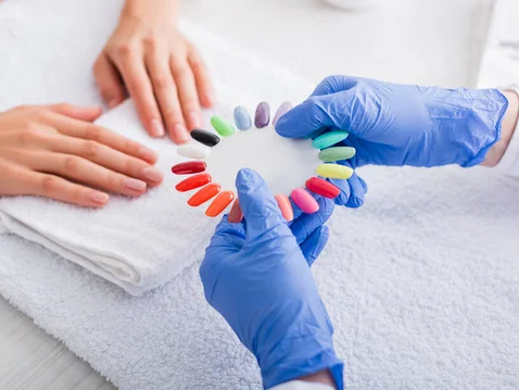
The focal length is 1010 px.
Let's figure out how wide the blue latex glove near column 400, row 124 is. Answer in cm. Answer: 9.9cm
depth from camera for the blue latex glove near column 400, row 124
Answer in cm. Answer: 77.7cm
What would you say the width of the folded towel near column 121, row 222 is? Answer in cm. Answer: 15.9cm
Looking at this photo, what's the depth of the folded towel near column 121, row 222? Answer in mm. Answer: 768mm
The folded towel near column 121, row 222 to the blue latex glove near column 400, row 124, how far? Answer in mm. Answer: 227mm
